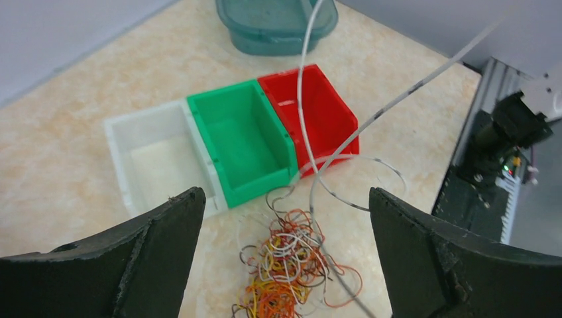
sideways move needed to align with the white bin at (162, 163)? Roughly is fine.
left: 202 mm
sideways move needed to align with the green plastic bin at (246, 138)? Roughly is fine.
left: 70 mm
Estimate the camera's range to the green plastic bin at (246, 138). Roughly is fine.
about 511 mm
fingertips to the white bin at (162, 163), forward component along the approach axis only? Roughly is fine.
about 214 mm
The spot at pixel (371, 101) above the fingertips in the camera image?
yes
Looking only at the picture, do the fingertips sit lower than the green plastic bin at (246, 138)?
yes
